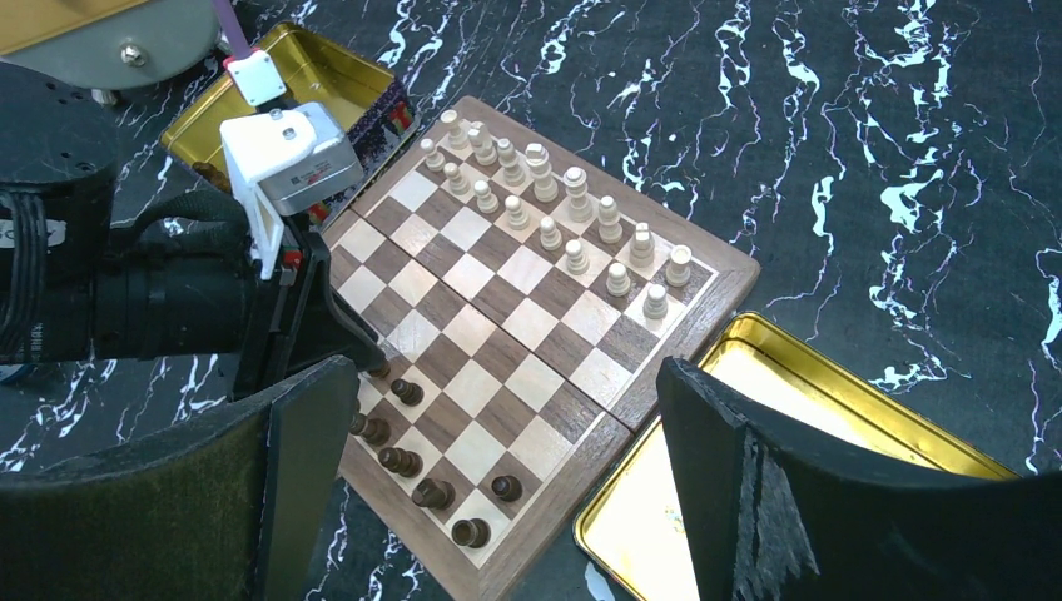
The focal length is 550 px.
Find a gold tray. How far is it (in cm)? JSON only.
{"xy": [762, 362], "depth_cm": 35.5}
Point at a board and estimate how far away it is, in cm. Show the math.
Location: (529, 351)
Edges: (357, 490), (606, 174)
Span in the image = √((606 - 357)² + (490 - 174)²) = 402 px
Physical span ≈ 28.3 cm
Distance from the camera = focal length × physical span / span in the image = 550 × 28.3 / 402 = 38.7 cm
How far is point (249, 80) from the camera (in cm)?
23.5
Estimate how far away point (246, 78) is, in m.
0.23
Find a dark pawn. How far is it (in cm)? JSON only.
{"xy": [400, 462], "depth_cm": 32.5}
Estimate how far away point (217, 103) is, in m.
0.50
